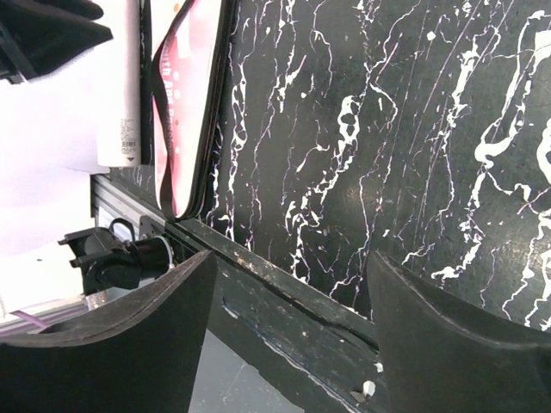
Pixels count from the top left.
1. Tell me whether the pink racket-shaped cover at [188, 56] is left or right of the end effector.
Left.
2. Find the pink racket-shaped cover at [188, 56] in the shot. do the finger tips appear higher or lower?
Lower.
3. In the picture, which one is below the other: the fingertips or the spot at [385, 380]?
The spot at [385, 380].
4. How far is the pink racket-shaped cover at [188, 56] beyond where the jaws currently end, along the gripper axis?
38.2cm.
